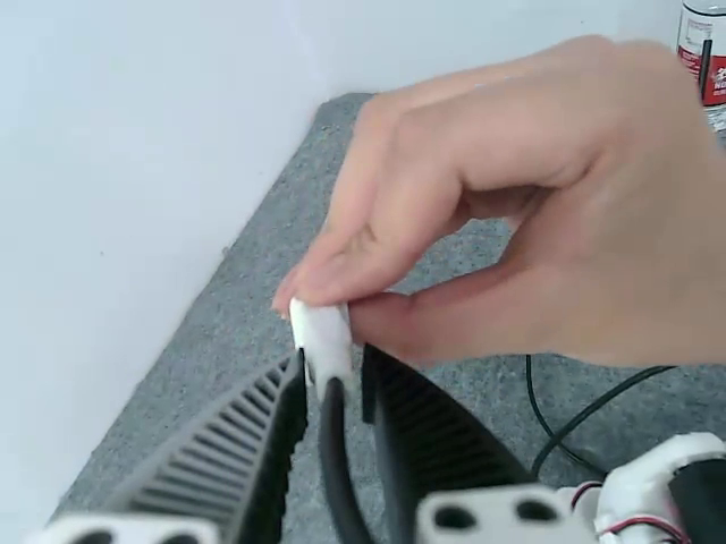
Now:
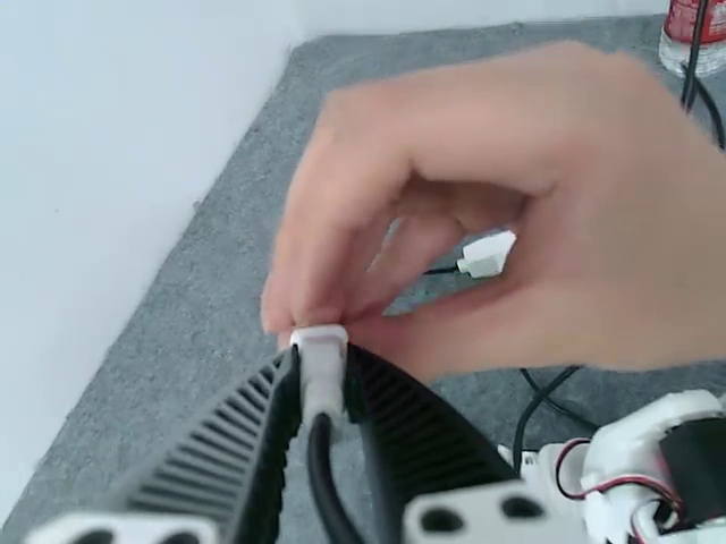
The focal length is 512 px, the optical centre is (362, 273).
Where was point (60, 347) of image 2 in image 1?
[91, 383]
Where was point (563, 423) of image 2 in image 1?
[579, 471]
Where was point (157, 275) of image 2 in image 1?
[185, 317]
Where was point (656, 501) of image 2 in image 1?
[666, 541]
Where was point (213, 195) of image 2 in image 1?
[241, 241]
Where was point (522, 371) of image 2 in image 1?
[536, 413]
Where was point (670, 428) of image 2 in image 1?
[678, 469]
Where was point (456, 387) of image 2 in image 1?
hidden
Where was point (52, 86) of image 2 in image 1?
[101, 140]
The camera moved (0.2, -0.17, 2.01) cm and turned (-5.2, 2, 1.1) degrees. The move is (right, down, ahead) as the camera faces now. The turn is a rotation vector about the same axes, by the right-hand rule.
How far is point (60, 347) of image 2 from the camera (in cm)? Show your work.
In image 1: (91, 383)
Lens distortion: small
Corrected for the turn = (91, 383) rotated by (5.2, -2, -1.1) degrees = (74, 342)
Disparity in x = 74 - 60 = 14 px
Pixels from centre = 74 - 362 = -288 px
Depth = (focal length × move right - pixels from centre × move ahead) / disparity = (512 × 0.2 - (-288) × 2.01) / 14 = (102.4 - (-578.88)) / 14 = 681.28 / 14 = 48.7 cm
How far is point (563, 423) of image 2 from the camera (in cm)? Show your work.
In image 1: (579, 471)
Lens distortion: small
Corrected for the turn = (579, 471) rotated by (5.2, -2, -1.1) degrees = (555, 413)
Disparity in y = 413 - 423 = -10 px
Pixels from centre = 413 - 273 = 140 px
Depth = (focal length × move down - pixels from centre × move ahead) / disparity = (512 × (-0.17) - 140 × 2.01) / (-10) = (-87.04 - 281.4) / (-10) = -368.44 / (-10) = 36.8 cm
